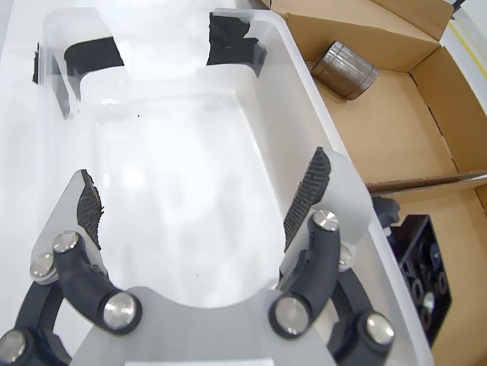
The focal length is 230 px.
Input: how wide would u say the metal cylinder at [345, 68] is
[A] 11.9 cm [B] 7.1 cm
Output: [B] 7.1 cm
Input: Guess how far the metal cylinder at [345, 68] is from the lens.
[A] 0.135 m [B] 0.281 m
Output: [B] 0.281 m
